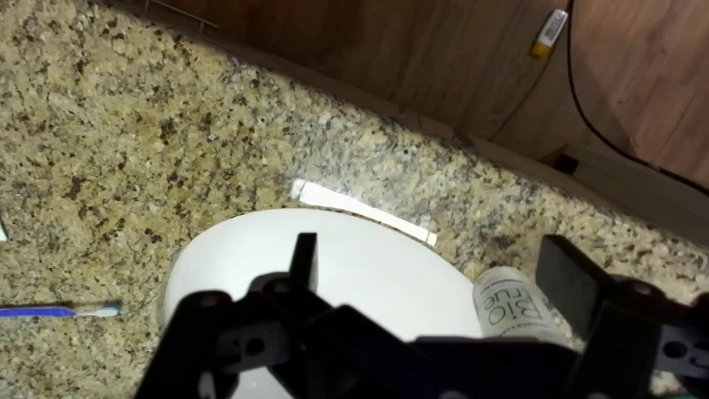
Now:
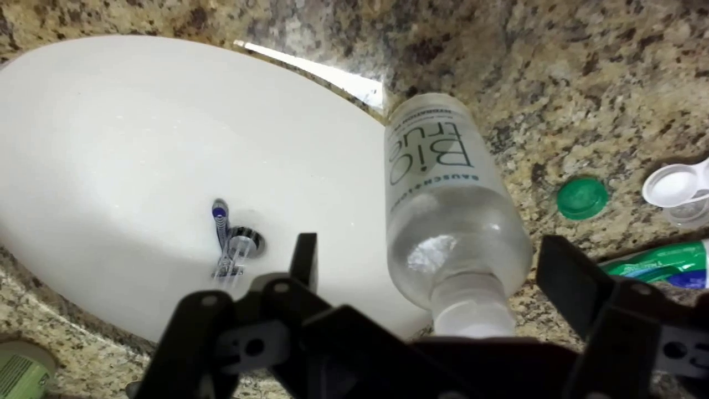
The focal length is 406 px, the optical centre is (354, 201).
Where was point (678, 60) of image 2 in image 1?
[663, 266]
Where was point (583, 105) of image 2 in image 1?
hidden
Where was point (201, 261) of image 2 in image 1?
hidden
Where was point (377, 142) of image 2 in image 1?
[464, 291]
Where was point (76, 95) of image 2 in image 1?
[269, 237]
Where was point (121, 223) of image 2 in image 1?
hidden
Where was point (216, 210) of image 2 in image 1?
hidden
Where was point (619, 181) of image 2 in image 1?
hidden
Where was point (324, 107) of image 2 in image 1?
[432, 265]
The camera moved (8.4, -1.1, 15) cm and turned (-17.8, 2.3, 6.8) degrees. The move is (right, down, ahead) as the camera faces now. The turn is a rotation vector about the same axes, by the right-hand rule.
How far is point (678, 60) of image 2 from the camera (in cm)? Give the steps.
Match in image 1: (663, 266)
Lens distortion: small
Without the rotation = (663, 266) rotated by (17.8, -2.3, -6.8) degrees = (640, 103)
Shift in y = 103 - 60 = 43 px
Pixels from centre = 103 - 201 = -98 px
Depth = (focal length * move down - pixels from centre * move ahead) / shift = (406 * (-1.1) - (-98) * 15) / 43 = (-446.6 - (-1470)) / 43 = 1023.4 / 43 = 23.8 cm
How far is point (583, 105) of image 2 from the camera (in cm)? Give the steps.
Match in image 1: hidden, so can't triangulate
Depth by eye: about 25.0 cm
